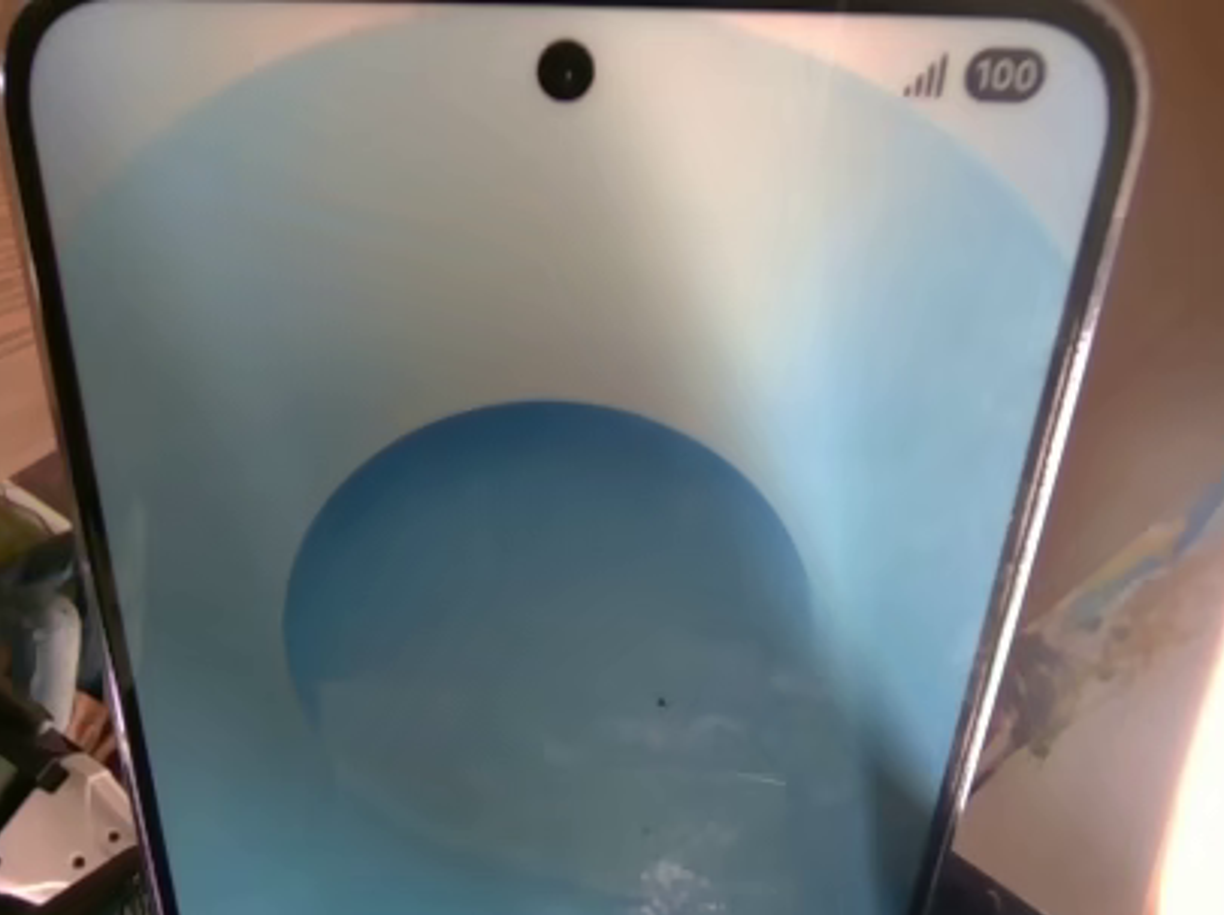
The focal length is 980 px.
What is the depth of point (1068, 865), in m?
2.525
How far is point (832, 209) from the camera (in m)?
0.064
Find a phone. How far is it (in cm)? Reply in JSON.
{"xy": [566, 303], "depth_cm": 6.7}
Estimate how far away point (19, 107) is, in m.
0.062
